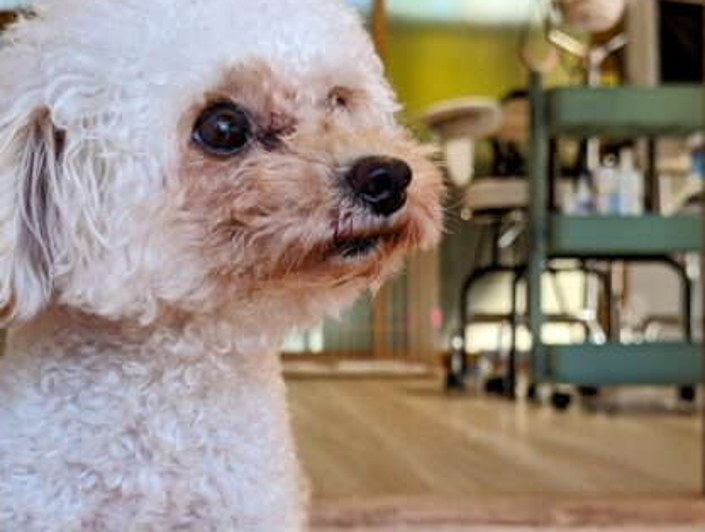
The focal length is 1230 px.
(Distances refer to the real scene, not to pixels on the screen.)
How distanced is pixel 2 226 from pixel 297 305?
199mm

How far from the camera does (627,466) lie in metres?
2.62

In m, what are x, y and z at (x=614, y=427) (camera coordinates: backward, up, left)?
(-3.56, -0.47, -0.77)

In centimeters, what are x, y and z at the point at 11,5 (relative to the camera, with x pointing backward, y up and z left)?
(-613, 127, 167)

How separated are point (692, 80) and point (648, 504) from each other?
8.92ft

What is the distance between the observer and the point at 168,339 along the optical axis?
0.83 m

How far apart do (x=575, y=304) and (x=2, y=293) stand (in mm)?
5925

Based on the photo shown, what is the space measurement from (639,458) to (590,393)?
78.8 inches

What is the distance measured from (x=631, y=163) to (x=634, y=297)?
4.38 feet

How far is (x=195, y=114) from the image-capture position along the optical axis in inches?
31.6

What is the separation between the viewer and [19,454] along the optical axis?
80 centimetres

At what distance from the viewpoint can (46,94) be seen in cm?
80

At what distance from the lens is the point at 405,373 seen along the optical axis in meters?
6.32

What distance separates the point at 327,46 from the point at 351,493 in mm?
1507

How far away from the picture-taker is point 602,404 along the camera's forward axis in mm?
4447

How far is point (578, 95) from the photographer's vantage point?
3.83 m

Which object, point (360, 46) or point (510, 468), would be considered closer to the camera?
point (360, 46)

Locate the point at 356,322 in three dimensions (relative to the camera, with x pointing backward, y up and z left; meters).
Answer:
(-6.70, -0.31, -0.02)

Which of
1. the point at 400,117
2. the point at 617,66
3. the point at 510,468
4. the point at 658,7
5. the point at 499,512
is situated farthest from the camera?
the point at 617,66

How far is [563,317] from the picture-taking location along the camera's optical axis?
4.96 m

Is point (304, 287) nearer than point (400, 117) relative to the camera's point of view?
Yes

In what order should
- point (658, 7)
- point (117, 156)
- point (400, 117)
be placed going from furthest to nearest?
point (658, 7) > point (400, 117) > point (117, 156)

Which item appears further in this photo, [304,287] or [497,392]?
[497,392]
